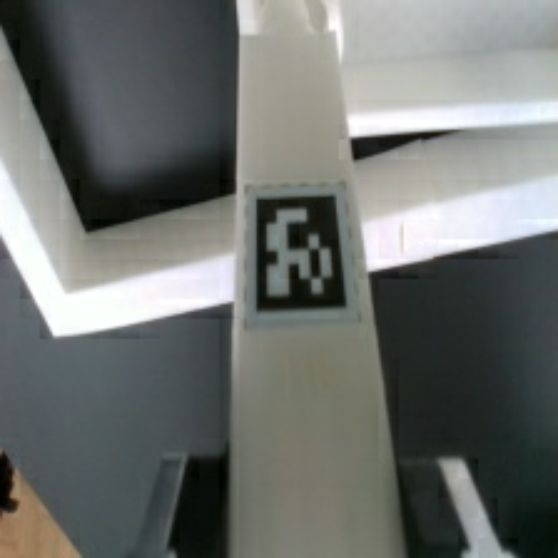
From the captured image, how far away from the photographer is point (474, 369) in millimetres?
285

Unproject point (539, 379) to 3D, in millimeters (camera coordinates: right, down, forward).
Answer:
(186, 43, 286)

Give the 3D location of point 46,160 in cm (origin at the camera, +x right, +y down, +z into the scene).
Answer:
(-13.1, -3.5, 21.8)

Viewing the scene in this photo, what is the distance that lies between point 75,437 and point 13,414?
0.166 ft

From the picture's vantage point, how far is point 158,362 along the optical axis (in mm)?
297

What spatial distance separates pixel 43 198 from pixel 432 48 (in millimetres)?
206

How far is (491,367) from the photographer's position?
283mm

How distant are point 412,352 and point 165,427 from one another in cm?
20.2

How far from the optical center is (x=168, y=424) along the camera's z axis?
0.329 meters

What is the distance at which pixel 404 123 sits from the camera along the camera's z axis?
17.5 centimetres

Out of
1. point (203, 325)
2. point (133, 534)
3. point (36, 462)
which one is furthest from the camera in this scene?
point (133, 534)

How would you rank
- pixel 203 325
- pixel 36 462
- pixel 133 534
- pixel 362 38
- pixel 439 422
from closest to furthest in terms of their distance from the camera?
1. pixel 362 38
2. pixel 203 325
3. pixel 439 422
4. pixel 36 462
5. pixel 133 534

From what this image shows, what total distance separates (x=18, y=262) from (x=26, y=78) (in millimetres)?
56

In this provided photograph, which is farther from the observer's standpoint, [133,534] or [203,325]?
[133,534]

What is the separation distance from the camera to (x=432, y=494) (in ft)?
0.244

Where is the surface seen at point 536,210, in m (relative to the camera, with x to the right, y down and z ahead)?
(0.123, -0.017, 0.191)

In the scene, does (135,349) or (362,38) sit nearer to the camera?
(362,38)

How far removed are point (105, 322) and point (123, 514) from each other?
0.688 feet

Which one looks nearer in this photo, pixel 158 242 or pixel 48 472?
pixel 158 242

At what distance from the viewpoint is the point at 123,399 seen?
0.318 metres

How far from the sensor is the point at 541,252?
239mm

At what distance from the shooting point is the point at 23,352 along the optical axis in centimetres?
29.8

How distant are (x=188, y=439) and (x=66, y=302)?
0.451 ft
